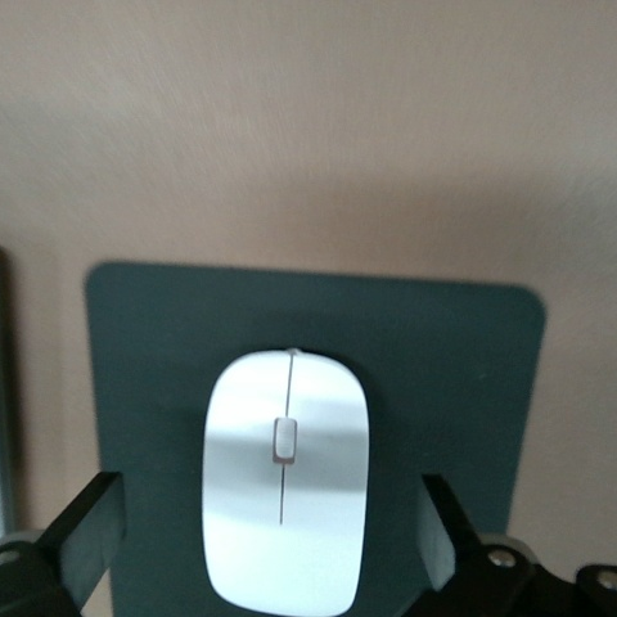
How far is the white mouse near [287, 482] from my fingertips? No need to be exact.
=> 1 cm.
